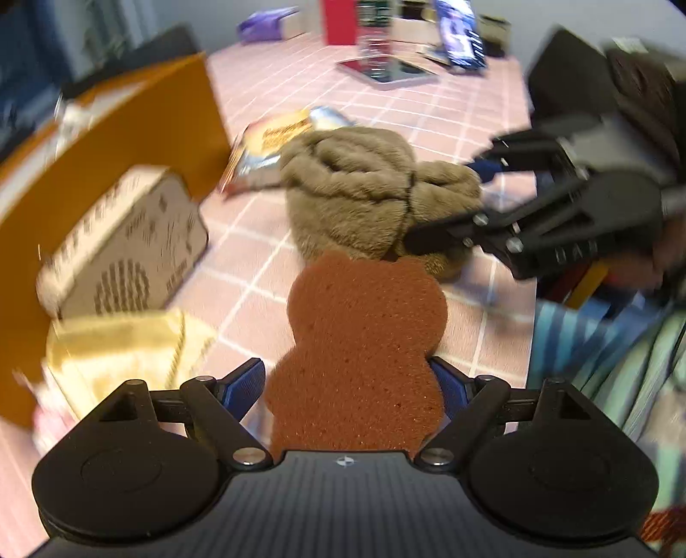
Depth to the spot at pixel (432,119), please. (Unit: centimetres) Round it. 29
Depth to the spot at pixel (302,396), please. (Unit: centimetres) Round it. 11
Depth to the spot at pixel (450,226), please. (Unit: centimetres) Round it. 14
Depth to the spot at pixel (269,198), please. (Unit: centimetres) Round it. 23
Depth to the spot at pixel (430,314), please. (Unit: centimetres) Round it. 13
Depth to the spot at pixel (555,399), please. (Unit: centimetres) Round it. 7
